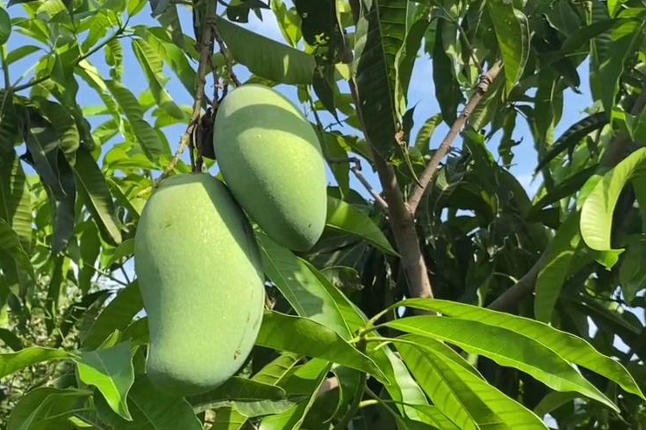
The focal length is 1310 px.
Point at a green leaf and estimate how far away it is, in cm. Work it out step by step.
Pixel: (538, 333)
Edge pixels: (404, 300), (642, 392)
Size in pixels = √((642 - 404)² + (392 - 300)²) = 255 px
Physical size ≈ 17.2 cm
Depth = focal length × physical size / size in pixels = 1310 × 17.2 / 255 = 88.4 cm
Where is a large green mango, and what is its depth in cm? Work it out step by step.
Pixel: (197, 285)
Edge pixels: (193, 173), (201, 392)
Size in pixels = √((201 - 193)² + (392 - 173)²) = 219 px
Physical size ≈ 13.5 cm
Depth = focal length × physical size / size in pixels = 1310 × 13.5 / 219 = 80.8 cm
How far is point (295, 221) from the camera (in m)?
0.84
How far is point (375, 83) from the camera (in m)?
0.97
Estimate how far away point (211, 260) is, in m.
0.81
